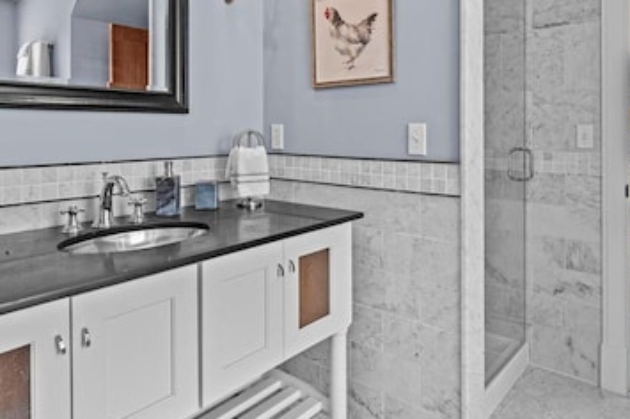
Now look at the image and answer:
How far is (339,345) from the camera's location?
202 cm

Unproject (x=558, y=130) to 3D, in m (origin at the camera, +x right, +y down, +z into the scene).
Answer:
(1.24, -0.41, 2.61)

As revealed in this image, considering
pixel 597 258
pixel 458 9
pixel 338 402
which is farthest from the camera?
pixel 597 258

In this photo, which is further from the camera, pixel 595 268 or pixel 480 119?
pixel 595 268

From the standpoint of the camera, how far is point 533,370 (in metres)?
2.80

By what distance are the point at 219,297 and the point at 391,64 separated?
42.2 inches

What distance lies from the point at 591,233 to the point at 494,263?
1.77 feet

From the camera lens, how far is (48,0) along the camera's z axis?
163 centimetres

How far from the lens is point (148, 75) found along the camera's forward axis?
1.93m

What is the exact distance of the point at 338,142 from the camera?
2.15 m

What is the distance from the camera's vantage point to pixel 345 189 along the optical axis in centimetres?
213

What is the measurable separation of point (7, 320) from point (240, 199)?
1.17 metres

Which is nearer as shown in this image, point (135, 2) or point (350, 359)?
point (135, 2)

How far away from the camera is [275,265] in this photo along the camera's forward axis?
5.49ft

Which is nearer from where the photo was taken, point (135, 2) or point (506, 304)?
point (135, 2)

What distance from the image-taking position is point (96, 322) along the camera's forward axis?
3.91ft

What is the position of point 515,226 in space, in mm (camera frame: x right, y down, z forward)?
(1023, 75, 2673)

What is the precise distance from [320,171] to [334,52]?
0.51m

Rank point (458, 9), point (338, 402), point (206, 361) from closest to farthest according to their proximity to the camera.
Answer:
point (206, 361) < point (458, 9) < point (338, 402)

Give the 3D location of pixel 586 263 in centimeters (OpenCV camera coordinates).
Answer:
(134, 25, 261)

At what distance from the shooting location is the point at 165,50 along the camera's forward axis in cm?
197

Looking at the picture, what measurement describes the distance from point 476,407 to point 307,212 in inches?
36.0

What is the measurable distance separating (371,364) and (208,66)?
1391mm
